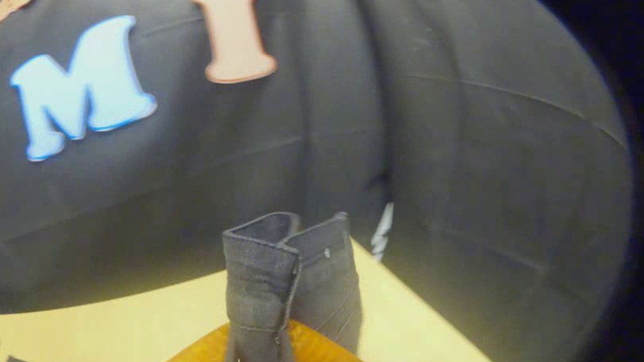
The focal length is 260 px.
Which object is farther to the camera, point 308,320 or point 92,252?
point 92,252

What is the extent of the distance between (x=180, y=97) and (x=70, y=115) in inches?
7.17

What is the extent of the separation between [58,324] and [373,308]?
56.5 cm

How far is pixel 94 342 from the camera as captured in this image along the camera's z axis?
0.632 feet

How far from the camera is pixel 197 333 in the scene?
10.54 inches

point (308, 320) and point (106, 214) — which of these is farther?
point (106, 214)

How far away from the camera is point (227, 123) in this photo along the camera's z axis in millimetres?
386

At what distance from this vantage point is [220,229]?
435 mm

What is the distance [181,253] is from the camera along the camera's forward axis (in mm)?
403

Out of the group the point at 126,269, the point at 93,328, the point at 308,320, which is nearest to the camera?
the point at 308,320

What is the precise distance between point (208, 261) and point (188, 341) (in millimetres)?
208

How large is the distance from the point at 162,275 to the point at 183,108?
1.182 ft

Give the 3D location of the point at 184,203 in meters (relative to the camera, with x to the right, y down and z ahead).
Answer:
(-0.232, 0.042, 0.384)

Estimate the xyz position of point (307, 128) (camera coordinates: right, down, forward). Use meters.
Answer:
(-0.025, -0.114, 0.481)

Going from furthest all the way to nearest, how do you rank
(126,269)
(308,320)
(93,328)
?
1. (126,269)
2. (93,328)
3. (308,320)

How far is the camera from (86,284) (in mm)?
293

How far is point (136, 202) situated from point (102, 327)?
0.866 feet

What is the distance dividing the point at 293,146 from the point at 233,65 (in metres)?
0.20

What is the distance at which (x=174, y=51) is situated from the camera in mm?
298

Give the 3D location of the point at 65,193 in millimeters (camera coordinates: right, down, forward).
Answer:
(-407, 10, 253)

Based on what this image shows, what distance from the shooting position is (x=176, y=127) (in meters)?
0.34

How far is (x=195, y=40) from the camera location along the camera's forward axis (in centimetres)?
31.2

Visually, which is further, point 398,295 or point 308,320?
point 398,295
